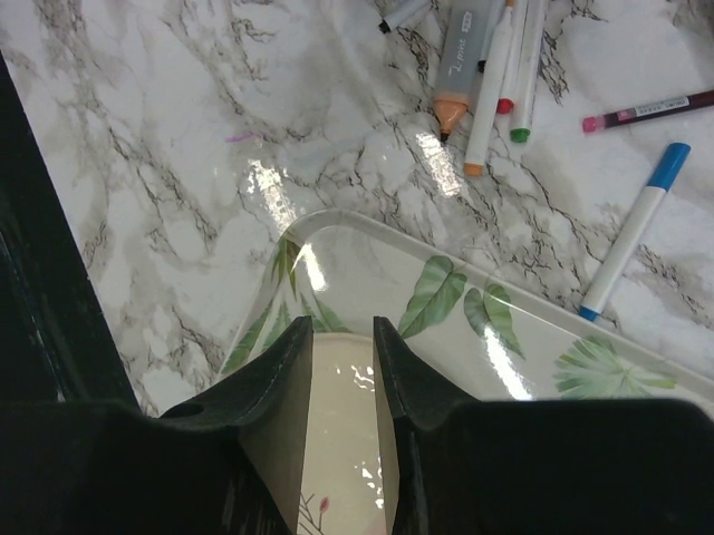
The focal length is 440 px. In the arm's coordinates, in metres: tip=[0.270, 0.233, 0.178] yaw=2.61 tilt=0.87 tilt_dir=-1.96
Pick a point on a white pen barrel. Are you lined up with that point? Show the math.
White pen barrel: at (650, 197)
Spot straight below the gripper: (388, 295)
Gap right in the picture ≈ 0.166 m
Gap up in the picture ≈ 0.061 m
Picture right, in the arm's axes = (cos(yaw), sin(yaw)) = (cos(2.61), sin(2.61)) = (-0.862, 0.507)
Picture up, in the arm's axes = (-sin(yaw), cos(yaw)) = (-0.507, -0.862)
Move = gap right · picture right + gap up · picture up = 0.166 · (-0.862, 0.507) + 0.061 · (-0.507, -0.862) = (-0.174, 0.032) m
New position = tip + move = (0.270, 0.233) + (-0.174, 0.032) = (0.096, 0.265) m
Distance to move = √((-0.174)² + 0.032²) = 0.177 m
Lined up (within 0.02 m)? 0.177 ≥ 0.02, so no
